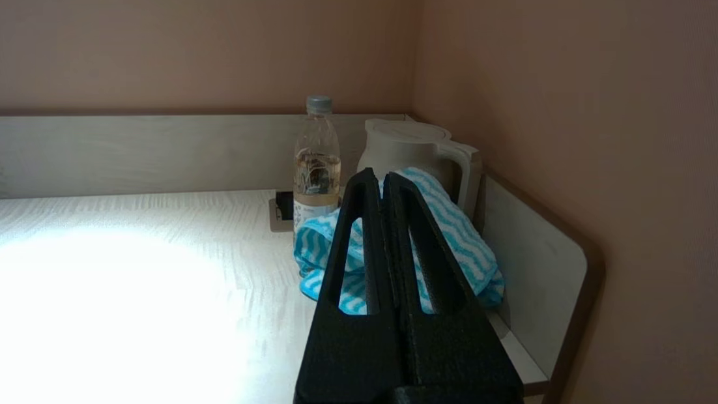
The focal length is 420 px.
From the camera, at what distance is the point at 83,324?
471 millimetres

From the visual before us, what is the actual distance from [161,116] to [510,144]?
0.585 metres

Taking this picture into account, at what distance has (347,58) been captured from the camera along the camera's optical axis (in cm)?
78.1

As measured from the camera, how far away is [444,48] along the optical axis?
0.680m

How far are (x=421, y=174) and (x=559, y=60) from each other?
190 mm

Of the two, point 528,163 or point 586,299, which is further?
point 528,163

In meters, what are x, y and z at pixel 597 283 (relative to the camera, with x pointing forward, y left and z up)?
(0.389, -0.220, -0.076)

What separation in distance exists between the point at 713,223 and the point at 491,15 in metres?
0.368

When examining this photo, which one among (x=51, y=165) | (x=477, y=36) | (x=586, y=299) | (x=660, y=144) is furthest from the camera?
(x=51, y=165)

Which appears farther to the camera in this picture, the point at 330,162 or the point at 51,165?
the point at 51,165

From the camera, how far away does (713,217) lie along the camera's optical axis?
29.5 centimetres

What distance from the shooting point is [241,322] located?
492 mm

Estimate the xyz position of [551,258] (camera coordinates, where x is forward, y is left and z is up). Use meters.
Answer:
(0.424, -0.193, -0.057)

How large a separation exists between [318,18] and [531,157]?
46.2 cm

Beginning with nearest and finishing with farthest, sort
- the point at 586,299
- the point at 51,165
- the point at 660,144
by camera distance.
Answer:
the point at 660,144
the point at 586,299
the point at 51,165

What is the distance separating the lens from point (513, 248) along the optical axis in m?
0.486

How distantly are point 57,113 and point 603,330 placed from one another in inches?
34.24

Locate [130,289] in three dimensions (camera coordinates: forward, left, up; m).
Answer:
(0.533, 0.295, -0.113)

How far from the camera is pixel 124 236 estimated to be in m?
0.649

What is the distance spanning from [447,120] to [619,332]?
40.1cm

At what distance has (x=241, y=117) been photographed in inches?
30.24

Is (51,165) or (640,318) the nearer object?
(640,318)

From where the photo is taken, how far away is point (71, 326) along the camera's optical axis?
467 millimetres
